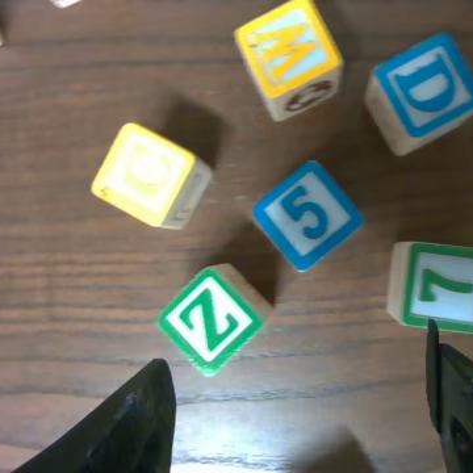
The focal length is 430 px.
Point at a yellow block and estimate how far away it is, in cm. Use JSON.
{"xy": [287, 45], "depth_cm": 15.4}
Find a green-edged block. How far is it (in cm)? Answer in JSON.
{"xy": [213, 317], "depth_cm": 15.3}
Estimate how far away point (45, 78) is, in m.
0.192
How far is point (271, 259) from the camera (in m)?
0.184
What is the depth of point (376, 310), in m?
0.181
